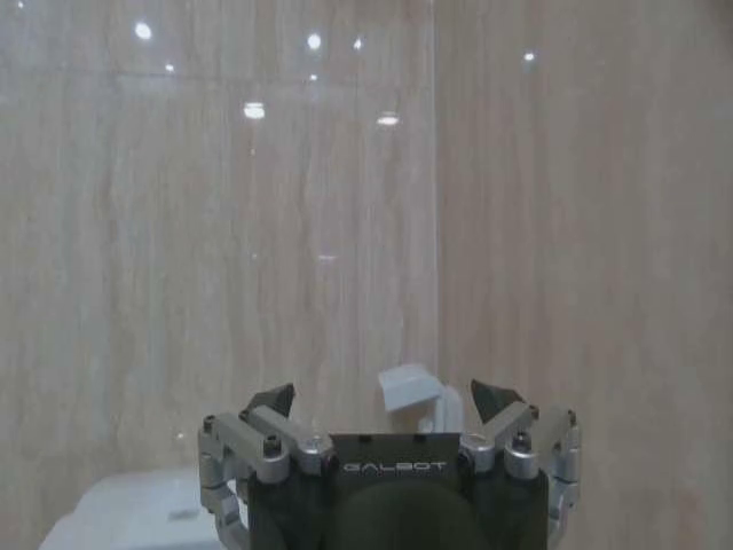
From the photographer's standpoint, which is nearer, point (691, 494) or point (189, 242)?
point (691, 494)

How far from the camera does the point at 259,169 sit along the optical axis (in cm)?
78.7

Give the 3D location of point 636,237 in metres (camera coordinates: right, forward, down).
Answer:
(0.226, 0.312, -0.028)

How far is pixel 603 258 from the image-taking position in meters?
0.35

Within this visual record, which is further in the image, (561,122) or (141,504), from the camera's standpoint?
(141,504)

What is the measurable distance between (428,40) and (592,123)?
1.826 feet

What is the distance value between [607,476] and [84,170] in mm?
936

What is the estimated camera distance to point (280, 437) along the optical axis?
13.9 cm

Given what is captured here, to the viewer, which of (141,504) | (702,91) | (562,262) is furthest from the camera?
(141,504)

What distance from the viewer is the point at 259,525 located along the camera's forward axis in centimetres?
12.0

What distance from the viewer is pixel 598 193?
1.165ft

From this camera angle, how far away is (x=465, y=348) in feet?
2.19

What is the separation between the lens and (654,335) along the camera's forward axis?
29.3cm

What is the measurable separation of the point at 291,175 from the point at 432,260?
1.100ft

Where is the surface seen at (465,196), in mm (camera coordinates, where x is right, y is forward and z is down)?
(174, 668, -115)

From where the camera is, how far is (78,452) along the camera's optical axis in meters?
0.73

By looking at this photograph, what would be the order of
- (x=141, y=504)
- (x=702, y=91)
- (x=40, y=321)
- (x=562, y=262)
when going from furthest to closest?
(x=40, y=321), (x=141, y=504), (x=562, y=262), (x=702, y=91)

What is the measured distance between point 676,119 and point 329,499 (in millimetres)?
324

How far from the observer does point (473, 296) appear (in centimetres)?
63.4

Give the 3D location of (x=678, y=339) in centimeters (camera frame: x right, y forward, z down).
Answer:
(23.0, 27.3, 3.2)

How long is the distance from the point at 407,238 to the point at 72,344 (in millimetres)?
696

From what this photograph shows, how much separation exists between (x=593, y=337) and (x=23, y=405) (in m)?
0.96

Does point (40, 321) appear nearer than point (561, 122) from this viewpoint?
No
